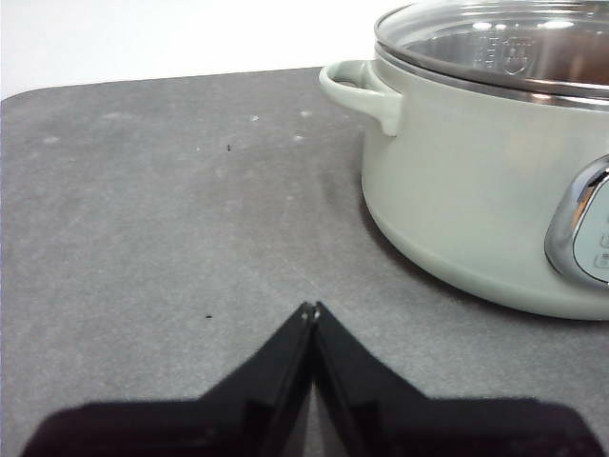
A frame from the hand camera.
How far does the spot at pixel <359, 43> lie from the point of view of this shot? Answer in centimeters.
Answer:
72.3
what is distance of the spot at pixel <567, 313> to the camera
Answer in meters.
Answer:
0.231
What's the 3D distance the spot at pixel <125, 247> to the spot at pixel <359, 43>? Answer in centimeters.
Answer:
55.2
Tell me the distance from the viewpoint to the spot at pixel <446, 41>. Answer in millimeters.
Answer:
333
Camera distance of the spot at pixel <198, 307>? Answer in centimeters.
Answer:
28.1
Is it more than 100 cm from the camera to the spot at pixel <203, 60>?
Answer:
No
